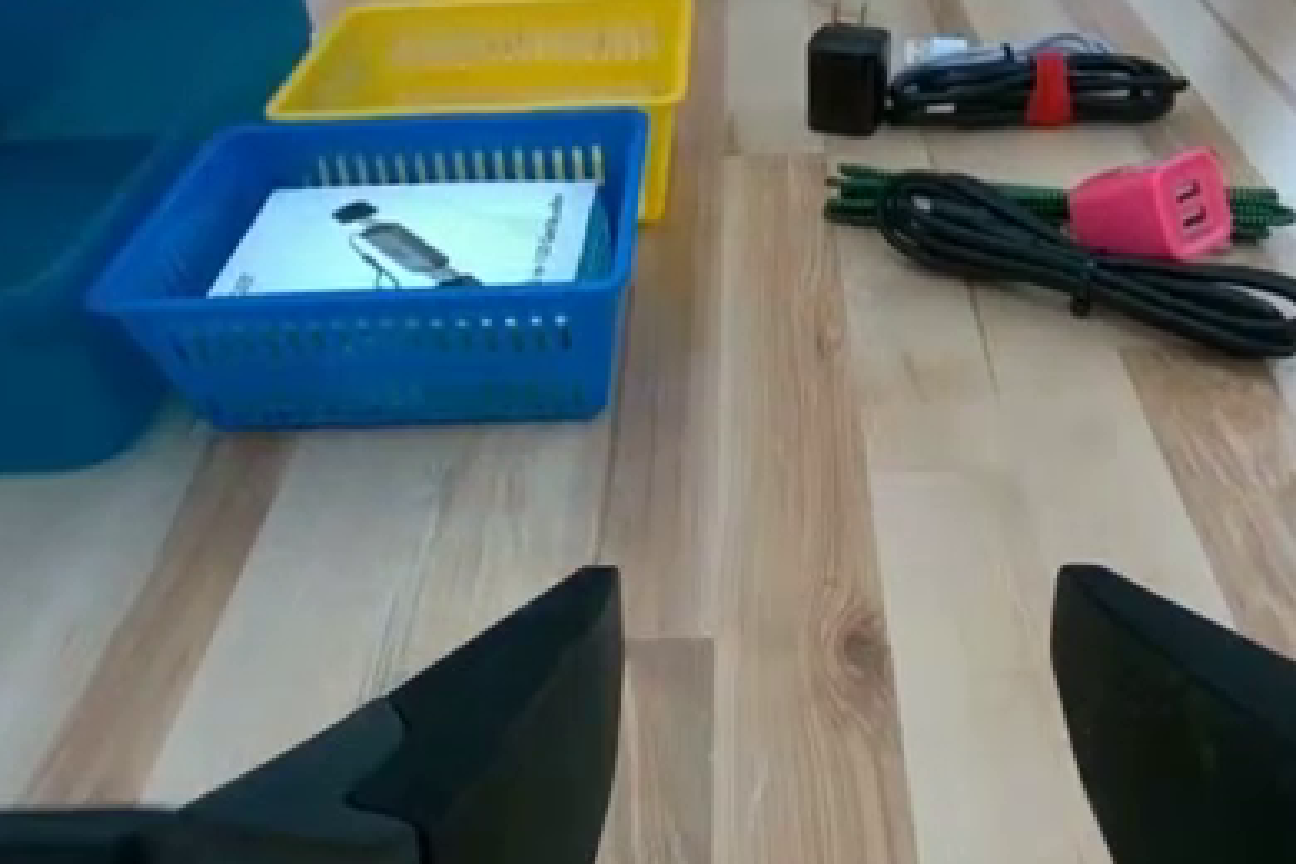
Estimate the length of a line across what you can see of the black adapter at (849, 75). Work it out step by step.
Actual size ≈ 4.6 cm
Edges: (849, 24), (849, 134)
Apparent size = 134 − 24 = 110 px
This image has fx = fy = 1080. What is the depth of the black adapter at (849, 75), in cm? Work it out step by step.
Distance = focal length × actual size ÷ apparent size = 1080 × 4.6 ÷ 110 = 45.2 cm
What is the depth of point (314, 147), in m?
0.380
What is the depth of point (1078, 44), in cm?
51.0
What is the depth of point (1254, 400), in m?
0.341
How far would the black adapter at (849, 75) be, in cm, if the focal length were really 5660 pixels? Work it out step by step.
Distance = focal length × actual size ÷ apparent size = 5660 × 4.6 ÷ 110 = 236.7 cm
